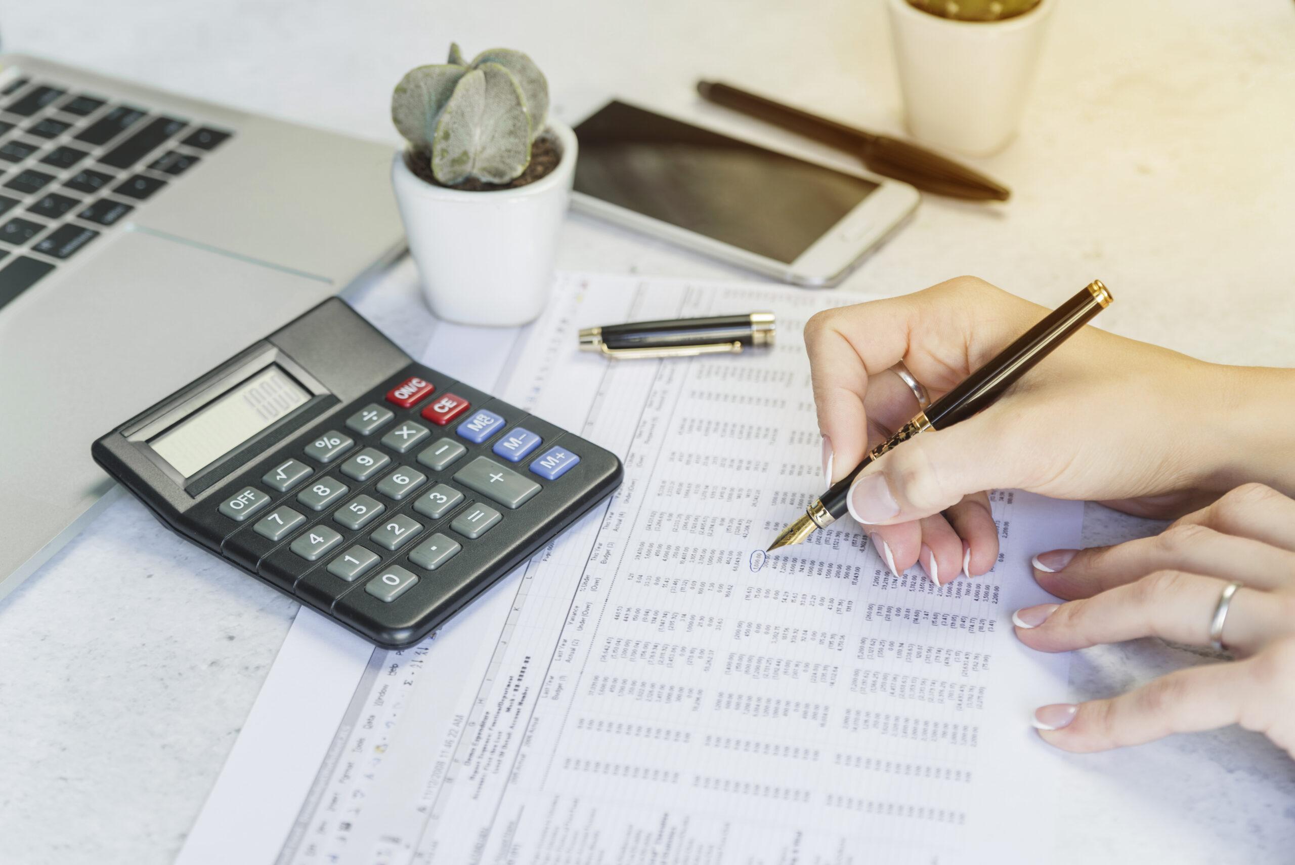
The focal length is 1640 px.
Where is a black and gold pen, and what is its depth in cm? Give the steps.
Location: (960, 402)
Edge pixels: (768, 549), (1108, 290)
Apparent span = √((1108 - 768)² + (549 - 290)²) = 427 px
Actual span ≈ 11.4 cm
Distance from the camera = focal length · actual span / apparent span = 1640 · 11.4 / 427 = 43.8 cm
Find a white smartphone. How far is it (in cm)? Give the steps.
Location: (733, 197)
Edge pixels: (578, 158), (886, 233)
Apparent span = √((886 - 578)² + (233 - 158)²) = 317 px
Actual span ≈ 11.0 cm
Distance from the camera = focal length · actual span / apparent span = 1640 · 11.0 / 317 = 56.9 cm
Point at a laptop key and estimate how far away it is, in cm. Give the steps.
Location: (141, 142)
Edge pixels: (105, 165), (183, 121)
Apparent span = √((183 - 105)² + (165 - 121)²) = 90 px
Actual span ≈ 3.2 cm
Distance from the camera = focal length · actual span / apparent span = 1640 · 3.2 / 90 = 58.3 cm
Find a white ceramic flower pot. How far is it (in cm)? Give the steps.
Location: (487, 240)
Edge pixels: (422, 279), (570, 193)
Apparent span = √((570 - 422)² + (279 - 193)²) = 171 px
Actual span ≈ 5.3 cm
Distance from the camera = focal length · actual span / apparent span = 1640 · 5.3 / 171 = 50.8 cm
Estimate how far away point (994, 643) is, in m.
0.427
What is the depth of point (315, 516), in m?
0.448
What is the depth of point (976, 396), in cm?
43.9
